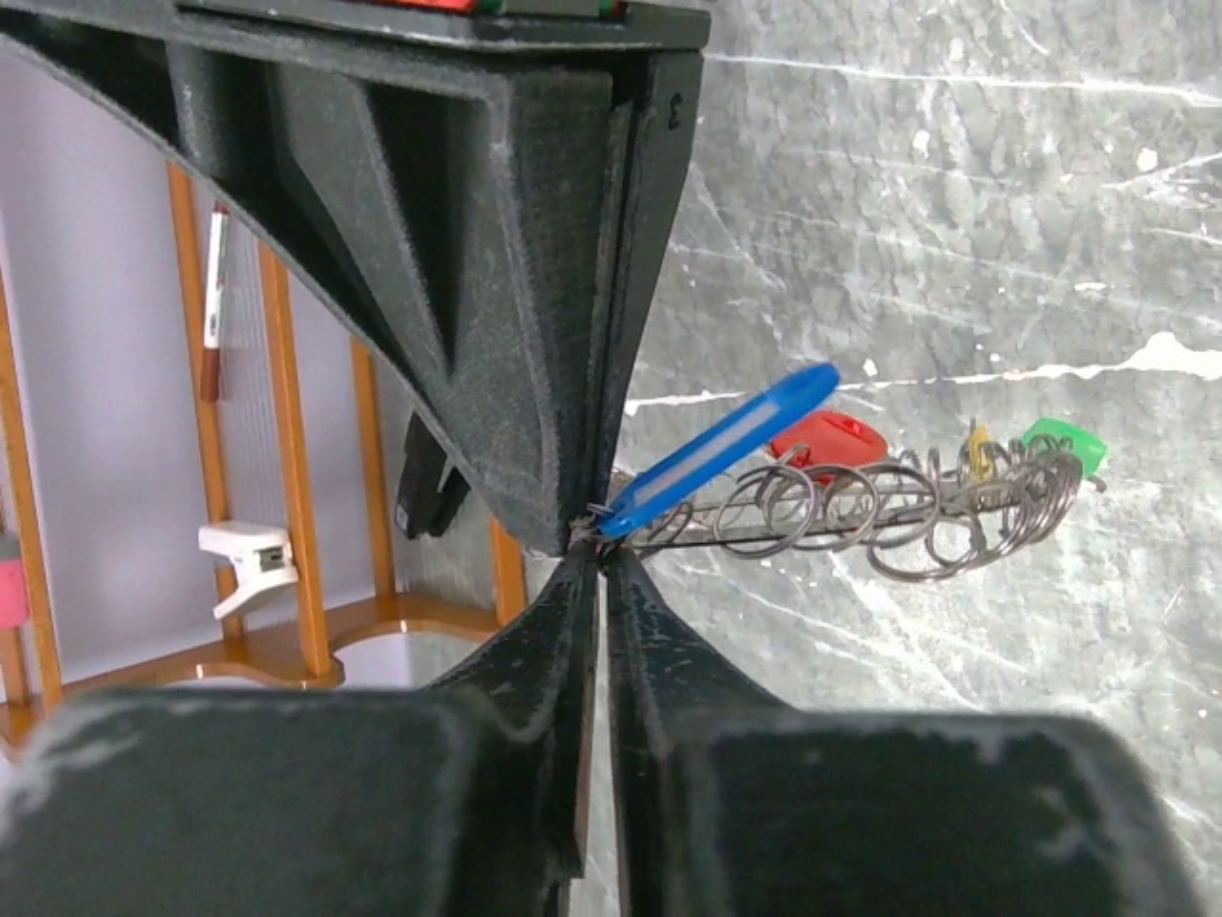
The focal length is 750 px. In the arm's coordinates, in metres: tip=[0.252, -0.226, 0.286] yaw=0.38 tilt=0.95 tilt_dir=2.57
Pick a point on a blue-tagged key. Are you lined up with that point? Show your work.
Blue-tagged key: at (676, 472)
Spot straight below the gripper: (983, 439)
Offset right in the picture ≈ 0.019 m, after correcting for the viewing angle (in raw pixels, the point is left of the landing spot)
Offset up in the picture ≈ 0.020 m, after correcting for the viewing angle (in raw pixels, the point is below the landing spot)
Picture right, in the arm's axes = (cos(yaw), sin(yaw)) = (cos(0.38), sin(0.38)) = (0.929, 0.371)
Picture up, in the arm's axes = (-sin(yaw), cos(yaw)) = (-0.371, 0.929)
Move = offset right · picture right + offset up · picture up = 0.019 · (0.929, 0.371) + 0.020 · (-0.371, 0.929) = (0.010, 0.026) m
New position = tip + move = (0.252, -0.226) + (0.010, 0.026) = (0.262, -0.200) m
Length of the move = √(0.010² + 0.026²) = 0.028 m
Lined up (within 0.02 m)? 0.028 ≥ 0.02, so no
